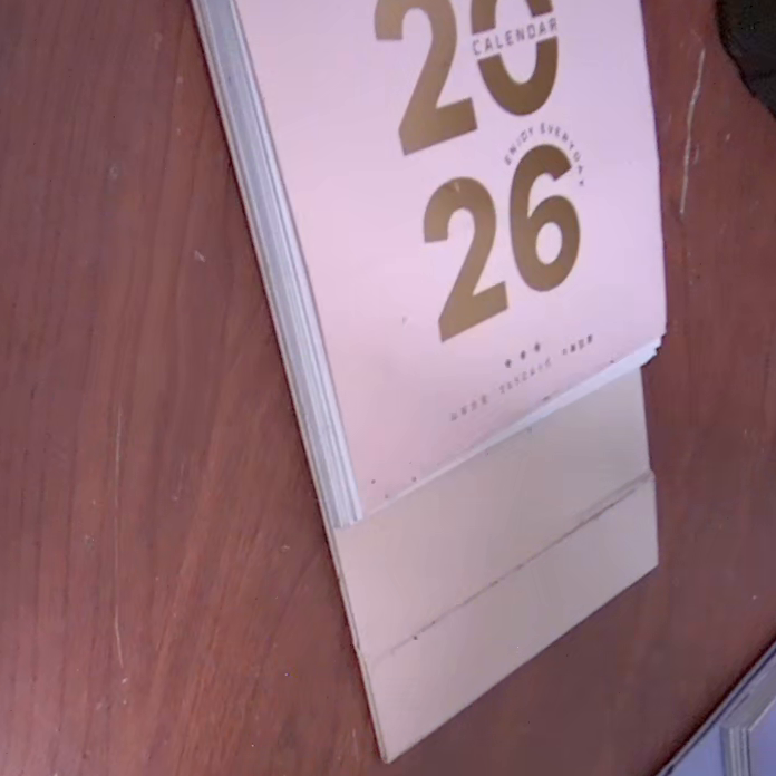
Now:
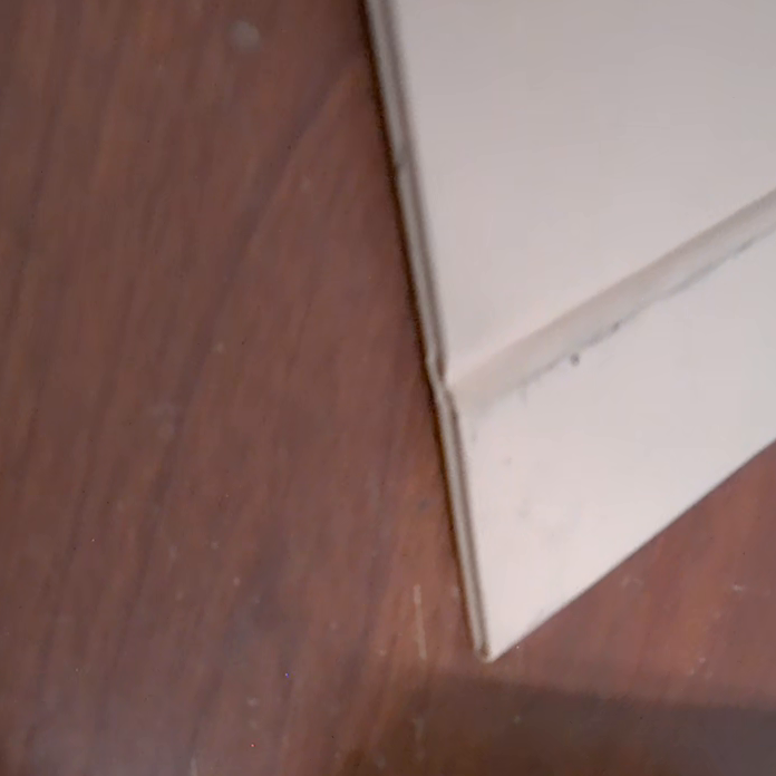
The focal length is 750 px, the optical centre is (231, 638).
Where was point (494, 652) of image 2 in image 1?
[389, 759]
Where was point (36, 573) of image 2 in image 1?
[212, 726]
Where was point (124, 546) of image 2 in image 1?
[240, 716]
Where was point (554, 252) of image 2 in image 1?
[404, 597]
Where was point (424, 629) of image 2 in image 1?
[357, 748]
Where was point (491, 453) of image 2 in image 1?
[381, 675]
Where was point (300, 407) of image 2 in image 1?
[304, 662]
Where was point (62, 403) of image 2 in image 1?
[224, 668]
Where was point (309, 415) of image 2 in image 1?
[307, 665]
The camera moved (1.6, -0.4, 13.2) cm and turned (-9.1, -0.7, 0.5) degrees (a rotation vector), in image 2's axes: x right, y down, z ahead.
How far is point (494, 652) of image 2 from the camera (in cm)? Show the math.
In image 1: (389, 759)
Lens distortion: small, but non-square pixels can throw off triangulation
Depth by eye ~ 10.5 cm
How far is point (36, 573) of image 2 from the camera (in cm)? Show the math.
In image 1: (212, 726)
Lens distortion: small
With the camera's turn undone = (212, 726) rotated by (9.1, 0.7, -0.5) degrees = (222, 607)
Disparity in x = 222 - 36 = 186 px
Pixels from centre = 222 - 231 = -9 px
Depth = (focal length * move right - pixels from centre * move ahead) / disparity = (750 * 1.6 - (-9) * 13.2) / 186 = (1200 - (-118.8)) / 186 = 1318.8 / 186 = 7.1 cm
